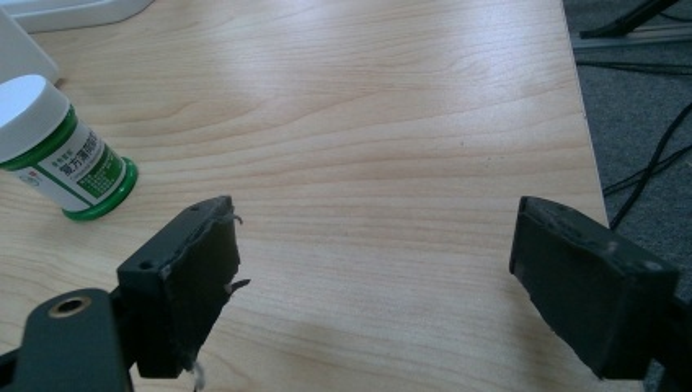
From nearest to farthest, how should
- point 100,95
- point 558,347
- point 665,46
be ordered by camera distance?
point 558,347 < point 100,95 < point 665,46

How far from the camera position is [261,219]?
15.4cm

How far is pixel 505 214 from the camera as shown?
12.9 centimetres

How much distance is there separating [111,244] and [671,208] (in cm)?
91.5

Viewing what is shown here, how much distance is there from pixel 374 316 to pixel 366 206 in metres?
0.045

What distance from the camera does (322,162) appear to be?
0.166m

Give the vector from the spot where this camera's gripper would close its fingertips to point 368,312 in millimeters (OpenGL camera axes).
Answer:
(-1, -33, -7)

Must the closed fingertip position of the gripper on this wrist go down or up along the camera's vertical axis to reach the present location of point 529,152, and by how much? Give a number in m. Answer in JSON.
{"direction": "up", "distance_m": 0.024}

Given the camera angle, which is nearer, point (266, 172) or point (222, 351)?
point (222, 351)

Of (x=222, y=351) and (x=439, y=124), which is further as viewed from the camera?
(x=439, y=124)

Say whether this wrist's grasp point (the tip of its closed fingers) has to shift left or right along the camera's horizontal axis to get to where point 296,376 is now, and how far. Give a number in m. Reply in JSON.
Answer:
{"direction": "left", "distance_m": 0.025}

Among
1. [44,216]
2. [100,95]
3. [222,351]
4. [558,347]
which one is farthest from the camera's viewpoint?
[100,95]

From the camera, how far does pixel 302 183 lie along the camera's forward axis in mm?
161

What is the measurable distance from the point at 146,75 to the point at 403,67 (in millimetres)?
190

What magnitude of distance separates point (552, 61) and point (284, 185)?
14.2cm

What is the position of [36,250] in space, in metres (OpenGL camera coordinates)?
(-0.155, -0.028, -0.176)

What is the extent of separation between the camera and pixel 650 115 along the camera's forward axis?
82.8cm

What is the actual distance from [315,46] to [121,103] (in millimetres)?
140

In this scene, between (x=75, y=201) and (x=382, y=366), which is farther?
(x=75, y=201)

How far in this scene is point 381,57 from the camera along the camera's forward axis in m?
0.203

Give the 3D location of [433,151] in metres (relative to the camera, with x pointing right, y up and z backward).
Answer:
(0.038, 0.019, -0.154)

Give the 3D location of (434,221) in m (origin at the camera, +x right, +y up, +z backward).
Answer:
(0.034, -0.010, -0.134)

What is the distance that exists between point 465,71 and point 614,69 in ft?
3.415

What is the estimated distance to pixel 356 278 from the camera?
12.8 cm

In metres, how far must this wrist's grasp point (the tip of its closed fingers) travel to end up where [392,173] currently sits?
0.045

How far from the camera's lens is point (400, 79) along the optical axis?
0.188 m

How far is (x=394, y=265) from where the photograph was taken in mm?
127
